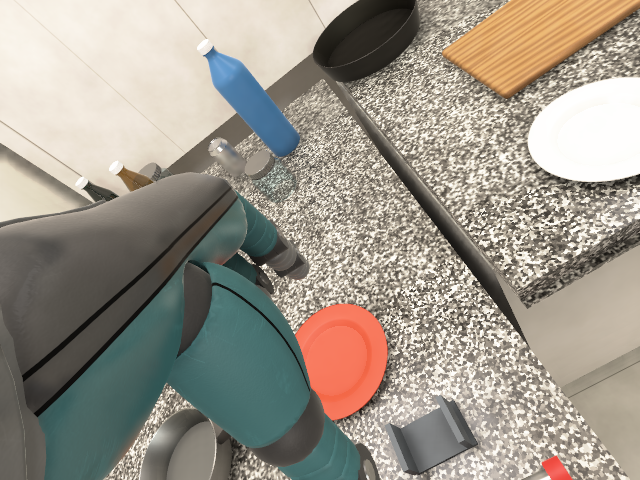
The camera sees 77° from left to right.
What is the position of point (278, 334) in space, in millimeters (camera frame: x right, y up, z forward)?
(-10, -22, 96)

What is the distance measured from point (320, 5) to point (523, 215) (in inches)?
36.18

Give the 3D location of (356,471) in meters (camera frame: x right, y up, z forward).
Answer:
(0.011, -0.068, 0.118)

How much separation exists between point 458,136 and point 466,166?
0.263 ft

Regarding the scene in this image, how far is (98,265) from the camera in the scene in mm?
66

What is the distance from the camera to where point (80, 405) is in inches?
2.18

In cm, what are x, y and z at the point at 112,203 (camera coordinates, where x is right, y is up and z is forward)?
(-4.8, 0.8, 9.3)

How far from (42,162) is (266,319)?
4.780 ft

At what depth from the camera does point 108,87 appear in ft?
3.822

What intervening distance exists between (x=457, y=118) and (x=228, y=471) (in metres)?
0.763

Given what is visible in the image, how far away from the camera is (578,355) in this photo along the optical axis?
1.033 m

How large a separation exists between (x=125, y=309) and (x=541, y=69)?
83.6 cm

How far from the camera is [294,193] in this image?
3.324ft

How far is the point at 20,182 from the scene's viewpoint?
1.213 m

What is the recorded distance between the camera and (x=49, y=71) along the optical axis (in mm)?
1098

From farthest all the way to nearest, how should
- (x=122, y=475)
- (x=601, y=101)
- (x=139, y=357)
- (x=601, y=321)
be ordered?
(x=601, y=321) > (x=122, y=475) > (x=601, y=101) > (x=139, y=357)

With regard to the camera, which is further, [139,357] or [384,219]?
[384,219]

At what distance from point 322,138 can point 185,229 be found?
1018mm

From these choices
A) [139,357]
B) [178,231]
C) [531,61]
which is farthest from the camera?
[531,61]

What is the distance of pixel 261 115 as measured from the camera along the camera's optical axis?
101.9cm

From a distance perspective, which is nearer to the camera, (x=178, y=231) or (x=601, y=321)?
(x=178, y=231)

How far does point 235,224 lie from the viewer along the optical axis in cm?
12.1
